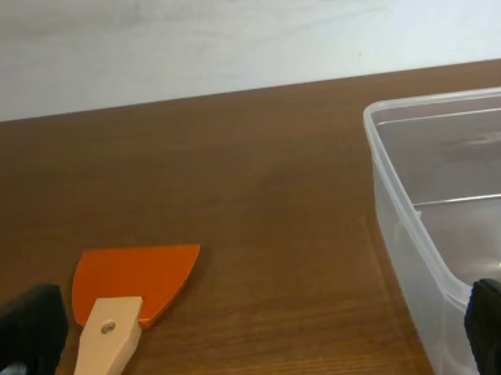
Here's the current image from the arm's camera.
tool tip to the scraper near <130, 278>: 24.7 centimeters
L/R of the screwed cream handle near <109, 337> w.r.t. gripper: Left
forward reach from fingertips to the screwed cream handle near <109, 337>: 11.9 centimeters
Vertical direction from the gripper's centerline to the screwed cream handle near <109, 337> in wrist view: Down
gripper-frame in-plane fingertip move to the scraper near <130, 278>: Left by 10.3 centimeters, then down by 14.8 centimeters
